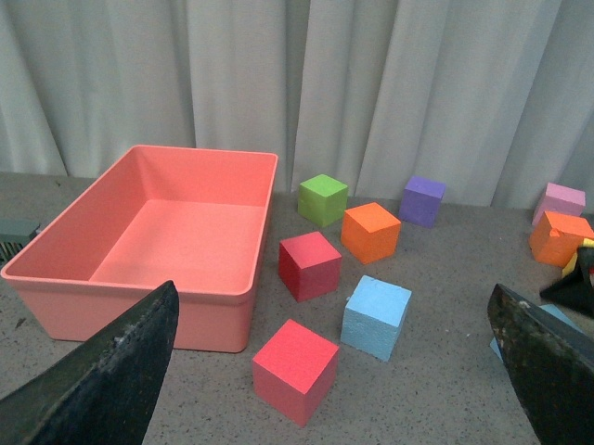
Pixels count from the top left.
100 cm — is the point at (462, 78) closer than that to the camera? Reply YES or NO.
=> YES
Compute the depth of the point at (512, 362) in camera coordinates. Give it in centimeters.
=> About 8.9 cm
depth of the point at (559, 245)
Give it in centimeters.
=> About 55.9 cm
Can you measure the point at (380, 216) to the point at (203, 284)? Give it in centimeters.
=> About 27.1 cm
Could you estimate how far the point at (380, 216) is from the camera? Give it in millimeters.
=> About 552 mm
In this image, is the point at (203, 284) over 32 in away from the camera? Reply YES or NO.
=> NO
